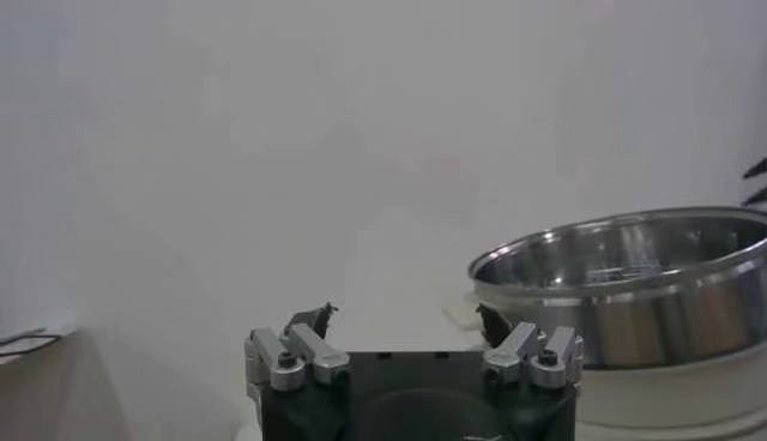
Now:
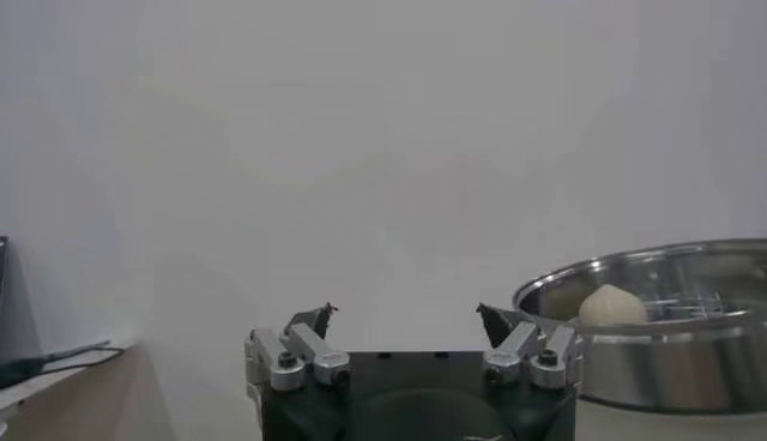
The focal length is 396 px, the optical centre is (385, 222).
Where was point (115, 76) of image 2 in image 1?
[37, 35]
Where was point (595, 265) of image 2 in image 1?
[547, 236]
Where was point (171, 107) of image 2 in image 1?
[107, 73]
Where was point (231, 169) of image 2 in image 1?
[178, 142]
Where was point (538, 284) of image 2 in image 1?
[494, 255]
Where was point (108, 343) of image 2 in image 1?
[44, 330]
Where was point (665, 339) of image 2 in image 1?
[609, 300]
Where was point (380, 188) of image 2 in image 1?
[337, 162]
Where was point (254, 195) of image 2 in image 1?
[203, 170]
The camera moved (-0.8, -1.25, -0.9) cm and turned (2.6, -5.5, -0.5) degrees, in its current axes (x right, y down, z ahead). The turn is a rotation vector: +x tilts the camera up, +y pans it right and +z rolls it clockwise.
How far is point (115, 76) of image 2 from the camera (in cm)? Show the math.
Same point in image 1: (37, 35)
Lens distortion: small
With the camera's turn undone = (37, 35) rotated by (-2.6, 5.5, 0.5) degrees = (106, 67)
Disparity in x = 106 − 115 = -9 px, too small to triangulate
Depth ≈ 70.4 cm
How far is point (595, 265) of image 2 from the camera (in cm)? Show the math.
Same point in image 1: (547, 236)
Lens distortion: small
With the camera's turn undone = (547, 236) rotated by (-2.6, 5.5, 0.5) degrees = (594, 257)
Disparity in y = 257 − 265 = -8 px, too small to triangulate
Depth ≈ 52.3 cm
